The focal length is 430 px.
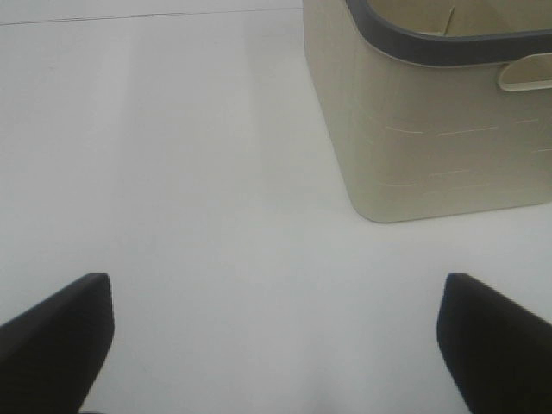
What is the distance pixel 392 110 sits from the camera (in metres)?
0.304

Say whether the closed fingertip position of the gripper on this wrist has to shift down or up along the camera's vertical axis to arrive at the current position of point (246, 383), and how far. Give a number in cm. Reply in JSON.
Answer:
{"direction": "down", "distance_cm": 11.6}

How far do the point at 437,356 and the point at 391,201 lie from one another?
5.18 inches

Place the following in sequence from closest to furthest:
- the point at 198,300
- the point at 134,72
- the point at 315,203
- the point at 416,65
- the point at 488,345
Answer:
the point at 488,345, the point at 416,65, the point at 198,300, the point at 315,203, the point at 134,72

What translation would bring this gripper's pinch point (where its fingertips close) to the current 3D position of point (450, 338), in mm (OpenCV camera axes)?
(46, 7, -6)

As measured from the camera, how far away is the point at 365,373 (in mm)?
335

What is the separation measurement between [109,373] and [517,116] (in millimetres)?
363

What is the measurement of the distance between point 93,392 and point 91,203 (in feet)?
0.619

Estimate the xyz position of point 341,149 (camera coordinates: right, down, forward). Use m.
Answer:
(0.068, -0.043, 0.440)

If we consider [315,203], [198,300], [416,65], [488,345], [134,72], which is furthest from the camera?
[134,72]

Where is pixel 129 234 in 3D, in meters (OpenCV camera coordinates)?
(-0.143, 0.041, 0.423)

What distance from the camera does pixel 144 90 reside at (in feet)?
1.846

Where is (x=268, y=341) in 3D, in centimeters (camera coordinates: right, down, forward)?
(-0.6, 12.2, 35.3)

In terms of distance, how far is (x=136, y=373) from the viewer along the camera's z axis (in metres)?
0.341

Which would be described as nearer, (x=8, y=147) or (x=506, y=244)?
(x=506, y=244)

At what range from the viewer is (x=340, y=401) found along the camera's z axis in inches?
12.71

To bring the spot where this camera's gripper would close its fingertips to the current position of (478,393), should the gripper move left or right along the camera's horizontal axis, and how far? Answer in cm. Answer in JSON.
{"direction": "right", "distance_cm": 4.7}

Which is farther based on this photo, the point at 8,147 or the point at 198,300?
the point at 8,147

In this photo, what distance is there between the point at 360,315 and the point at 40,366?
31.0 centimetres

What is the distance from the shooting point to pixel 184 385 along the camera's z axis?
333 millimetres

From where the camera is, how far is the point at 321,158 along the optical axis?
479mm

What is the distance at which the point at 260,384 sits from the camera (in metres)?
0.332

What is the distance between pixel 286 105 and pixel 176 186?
17.5 centimetres

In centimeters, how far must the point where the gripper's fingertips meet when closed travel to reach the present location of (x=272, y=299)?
26.3

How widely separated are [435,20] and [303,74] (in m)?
0.211

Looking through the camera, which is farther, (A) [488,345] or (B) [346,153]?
(B) [346,153]

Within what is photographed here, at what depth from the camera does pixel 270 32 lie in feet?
2.107
